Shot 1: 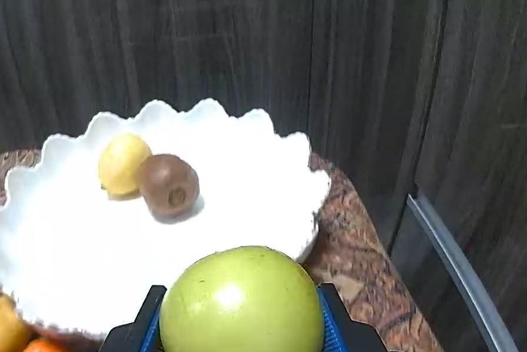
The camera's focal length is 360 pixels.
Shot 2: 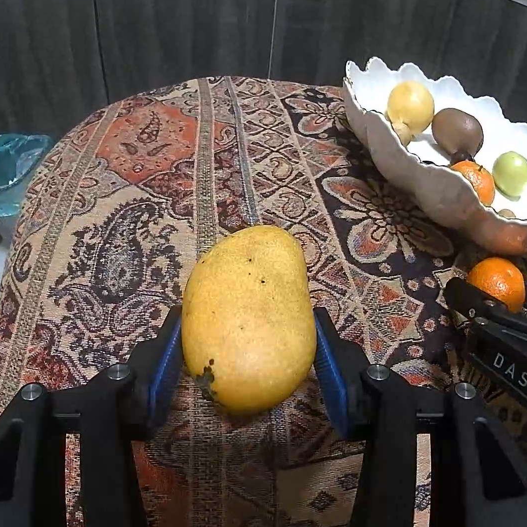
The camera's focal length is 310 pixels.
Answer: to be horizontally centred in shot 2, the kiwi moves left.
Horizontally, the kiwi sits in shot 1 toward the left.
